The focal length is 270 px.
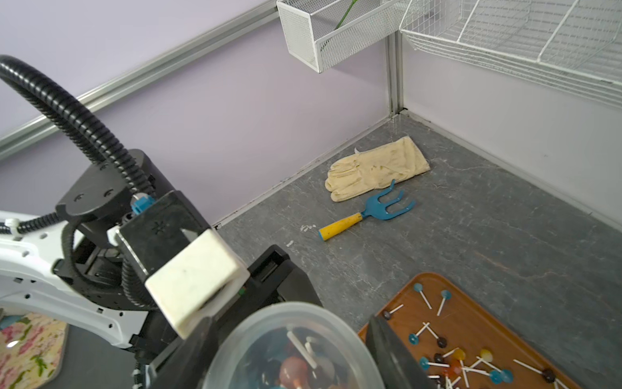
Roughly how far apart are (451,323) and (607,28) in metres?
0.440

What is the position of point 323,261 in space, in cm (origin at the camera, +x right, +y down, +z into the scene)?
(2.5, 13.2, 58.4)

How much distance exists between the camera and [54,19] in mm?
399

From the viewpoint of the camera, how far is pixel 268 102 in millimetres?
653

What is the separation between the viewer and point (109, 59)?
461 mm

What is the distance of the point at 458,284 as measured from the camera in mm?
498

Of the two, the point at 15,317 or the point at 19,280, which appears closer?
the point at 19,280

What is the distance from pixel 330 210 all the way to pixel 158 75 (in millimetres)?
459

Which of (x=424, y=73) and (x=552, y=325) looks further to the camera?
(x=424, y=73)

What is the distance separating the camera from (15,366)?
58.6cm

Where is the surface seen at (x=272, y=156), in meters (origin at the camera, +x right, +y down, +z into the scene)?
(-0.107, -0.100, 0.734)

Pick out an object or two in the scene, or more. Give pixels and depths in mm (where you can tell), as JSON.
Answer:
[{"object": "blue hand rake", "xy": [371, 210], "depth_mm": 627}, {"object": "translucent lid", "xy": [293, 348]}, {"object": "cream glove", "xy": [377, 168], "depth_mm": 697}]

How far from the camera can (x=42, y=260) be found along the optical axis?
0.764 feet

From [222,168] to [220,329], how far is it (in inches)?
22.48

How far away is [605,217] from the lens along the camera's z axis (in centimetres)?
51.1

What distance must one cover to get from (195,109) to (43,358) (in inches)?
24.99

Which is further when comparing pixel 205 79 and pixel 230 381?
pixel 205 79

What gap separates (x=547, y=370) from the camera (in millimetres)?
399
